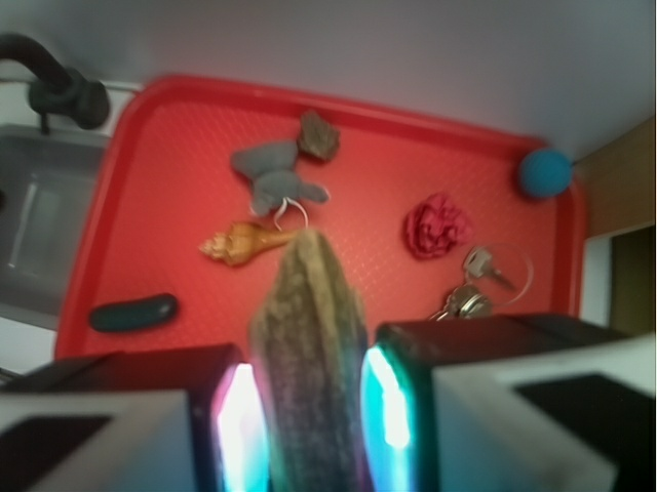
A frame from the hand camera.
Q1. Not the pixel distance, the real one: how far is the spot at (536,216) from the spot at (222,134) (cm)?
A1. Around 28.6 cm, point to point.

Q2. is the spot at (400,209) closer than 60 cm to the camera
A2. Yes.

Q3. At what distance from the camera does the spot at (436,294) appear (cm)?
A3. Estimated at 27.5 cm.

